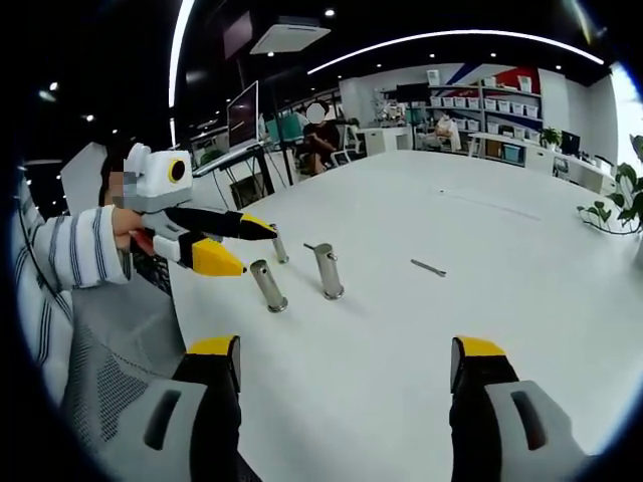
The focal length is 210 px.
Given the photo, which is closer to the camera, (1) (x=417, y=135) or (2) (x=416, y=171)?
(2) (x=416, y=171)

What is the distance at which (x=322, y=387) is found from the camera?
0.153 metres

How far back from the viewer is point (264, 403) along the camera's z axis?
14.1cm

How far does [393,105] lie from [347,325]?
4.954 meters

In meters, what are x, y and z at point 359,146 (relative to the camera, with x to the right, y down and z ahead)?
(0.436, -1.749, 3.440)

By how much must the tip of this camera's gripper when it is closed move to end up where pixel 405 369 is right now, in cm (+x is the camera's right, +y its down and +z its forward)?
(5.7, 4.4, 2.8)

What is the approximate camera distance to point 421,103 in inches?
159.27

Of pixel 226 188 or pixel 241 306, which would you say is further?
pixel 226 188

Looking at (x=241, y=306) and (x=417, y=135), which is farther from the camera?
(x=417, y=135)

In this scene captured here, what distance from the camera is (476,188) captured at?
458 millimetres

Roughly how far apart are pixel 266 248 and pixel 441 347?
317 millimetres

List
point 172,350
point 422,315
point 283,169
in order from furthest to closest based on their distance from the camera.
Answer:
point 283,169, point 172,350, point 422,315

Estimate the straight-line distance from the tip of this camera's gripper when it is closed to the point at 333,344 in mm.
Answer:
73

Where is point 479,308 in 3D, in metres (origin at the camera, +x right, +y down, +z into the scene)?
(0.156, 0.068, 0.182)

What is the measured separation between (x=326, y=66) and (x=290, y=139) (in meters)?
4.257

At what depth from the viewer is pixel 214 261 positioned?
0.145 meters

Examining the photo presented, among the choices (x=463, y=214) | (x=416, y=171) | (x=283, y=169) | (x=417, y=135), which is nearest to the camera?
(x=463, y=214)

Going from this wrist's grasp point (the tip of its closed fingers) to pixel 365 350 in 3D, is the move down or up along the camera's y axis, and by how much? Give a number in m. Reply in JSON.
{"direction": "down", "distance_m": 0.035}

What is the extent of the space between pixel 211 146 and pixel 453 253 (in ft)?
18.215

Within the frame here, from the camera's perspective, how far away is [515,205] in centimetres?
35.4

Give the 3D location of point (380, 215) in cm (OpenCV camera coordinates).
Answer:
(8.9, -5.9, 40.6)

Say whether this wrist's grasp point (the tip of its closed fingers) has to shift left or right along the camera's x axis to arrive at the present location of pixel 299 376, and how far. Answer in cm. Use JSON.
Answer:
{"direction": "left", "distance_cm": 3.5}

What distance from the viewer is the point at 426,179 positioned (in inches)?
22.12

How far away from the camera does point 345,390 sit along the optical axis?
5.80 inches

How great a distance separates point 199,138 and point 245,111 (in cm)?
483.0

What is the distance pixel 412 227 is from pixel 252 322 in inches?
11.30

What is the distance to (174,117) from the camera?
3088mm
